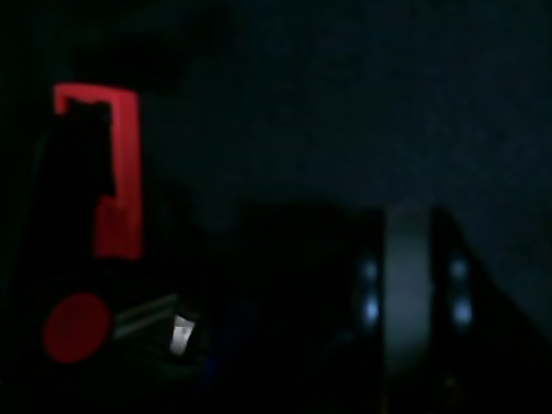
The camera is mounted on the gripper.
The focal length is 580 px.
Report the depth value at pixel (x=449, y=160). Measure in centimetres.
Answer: 13.8 centimetres.
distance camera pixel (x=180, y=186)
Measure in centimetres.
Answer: 19.6 centimetres.
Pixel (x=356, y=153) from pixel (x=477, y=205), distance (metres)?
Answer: 0.036 metres.
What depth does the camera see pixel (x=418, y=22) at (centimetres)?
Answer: 13.9 centimetres.
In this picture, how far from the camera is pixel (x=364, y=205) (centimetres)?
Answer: 15.5 centimetres.
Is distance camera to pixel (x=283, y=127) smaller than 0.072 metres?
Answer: No.
